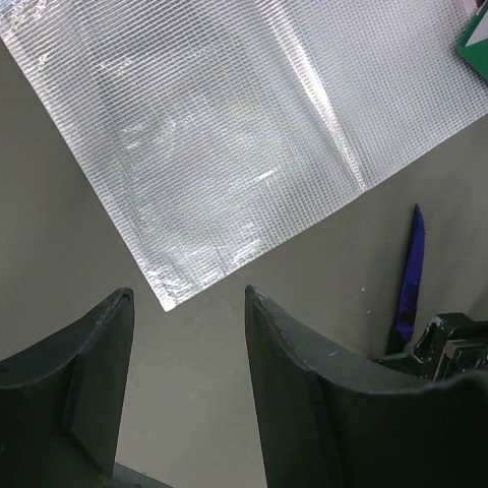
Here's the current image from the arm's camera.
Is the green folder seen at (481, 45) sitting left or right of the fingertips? Right.
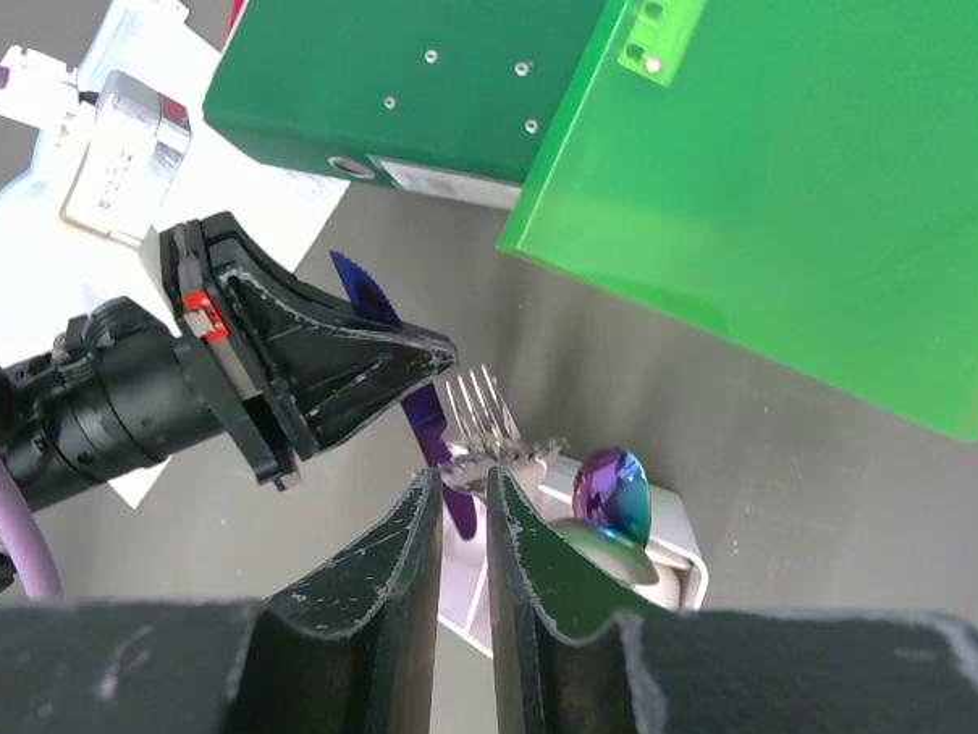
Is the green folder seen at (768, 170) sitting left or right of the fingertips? Right.
